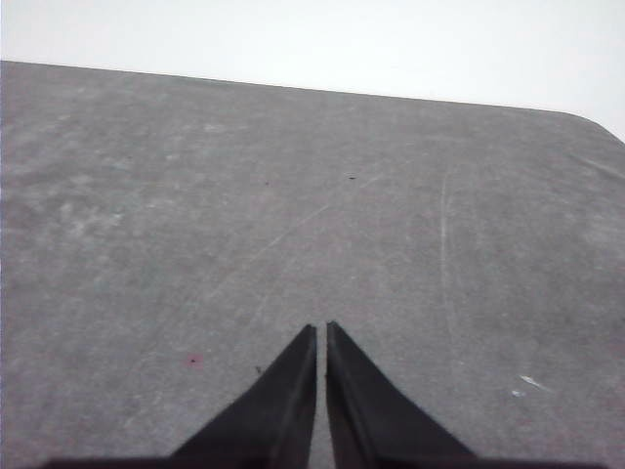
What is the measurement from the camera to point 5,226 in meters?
0.336

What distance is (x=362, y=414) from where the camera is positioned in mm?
78

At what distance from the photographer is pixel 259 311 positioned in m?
0.285

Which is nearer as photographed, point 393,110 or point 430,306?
point 430,306

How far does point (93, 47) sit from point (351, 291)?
0.605 metres

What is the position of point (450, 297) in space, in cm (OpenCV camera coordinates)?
(9.1, 4.5, 31.2)

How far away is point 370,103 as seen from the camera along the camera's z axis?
66.0 centimetres

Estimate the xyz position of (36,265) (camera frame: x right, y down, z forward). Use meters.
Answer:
(-0.194, 0.022, 0.303)

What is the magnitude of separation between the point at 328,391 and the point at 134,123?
0.492m

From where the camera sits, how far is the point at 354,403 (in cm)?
8.2

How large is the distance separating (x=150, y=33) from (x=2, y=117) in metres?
0.250

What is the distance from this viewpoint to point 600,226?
0.416m

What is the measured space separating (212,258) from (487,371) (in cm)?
19.9

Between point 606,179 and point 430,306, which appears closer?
point 430,306

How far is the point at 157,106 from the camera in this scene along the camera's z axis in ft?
1.872

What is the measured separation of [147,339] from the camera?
0.851 ft

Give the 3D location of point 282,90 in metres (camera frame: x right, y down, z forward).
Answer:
(-0.058, -0.217, 0.673)

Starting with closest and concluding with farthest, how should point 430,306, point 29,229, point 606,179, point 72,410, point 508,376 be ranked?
point 72,410 < point 508,376 < point 430,306 < point 29,229 < point 606,179

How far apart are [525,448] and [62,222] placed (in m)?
0.349

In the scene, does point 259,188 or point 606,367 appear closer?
point 606,367

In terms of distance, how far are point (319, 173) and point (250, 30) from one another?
12.66 inches

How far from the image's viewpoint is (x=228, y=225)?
362 mm

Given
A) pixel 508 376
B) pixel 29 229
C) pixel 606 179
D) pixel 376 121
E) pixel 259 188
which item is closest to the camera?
pixel 508 376
